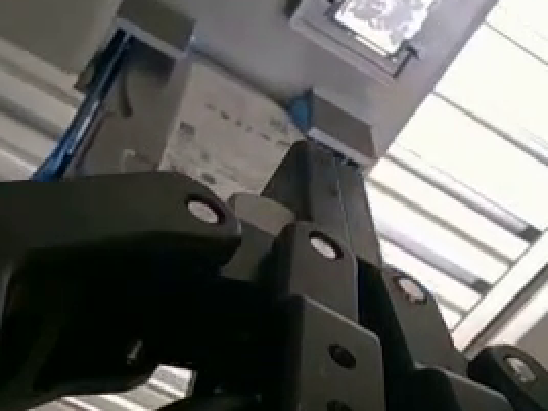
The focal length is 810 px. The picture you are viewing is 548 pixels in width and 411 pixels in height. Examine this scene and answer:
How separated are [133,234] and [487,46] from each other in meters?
0.300

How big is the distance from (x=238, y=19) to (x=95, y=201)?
26.7 centimetres

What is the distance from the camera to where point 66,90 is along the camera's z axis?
38.2 cm

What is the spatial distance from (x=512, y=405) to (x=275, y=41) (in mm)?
272

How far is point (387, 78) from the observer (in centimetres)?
35.7

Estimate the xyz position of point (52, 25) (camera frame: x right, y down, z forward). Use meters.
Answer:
(-0.059, -0.048, 0.216)

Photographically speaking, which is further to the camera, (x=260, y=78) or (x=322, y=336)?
(x=260, y=78)

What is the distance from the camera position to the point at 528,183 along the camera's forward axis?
1.316 feet

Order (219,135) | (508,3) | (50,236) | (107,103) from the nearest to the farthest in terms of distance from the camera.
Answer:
(50,236), (107,103), (219,135), (508,3)

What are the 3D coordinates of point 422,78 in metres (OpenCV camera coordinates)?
(0.067, -0.057, 0.365)

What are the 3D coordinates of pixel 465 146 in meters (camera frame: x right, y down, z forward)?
(0.093, -0.029, 0.391)

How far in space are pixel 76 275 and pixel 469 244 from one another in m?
0.352

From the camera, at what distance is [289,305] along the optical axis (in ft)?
0.319

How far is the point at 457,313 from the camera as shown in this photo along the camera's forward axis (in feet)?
1.456

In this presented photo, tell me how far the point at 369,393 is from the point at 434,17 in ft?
0.937

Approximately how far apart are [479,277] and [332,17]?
0.559ft

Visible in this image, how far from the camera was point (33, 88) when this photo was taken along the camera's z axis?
0.382 metres

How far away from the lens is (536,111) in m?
0.380

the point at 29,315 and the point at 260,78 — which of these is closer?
the point at 29,315

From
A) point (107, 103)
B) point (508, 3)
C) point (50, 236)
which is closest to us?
point (50, 236)

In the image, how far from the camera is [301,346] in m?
0.088

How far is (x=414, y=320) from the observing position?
4.45 inches
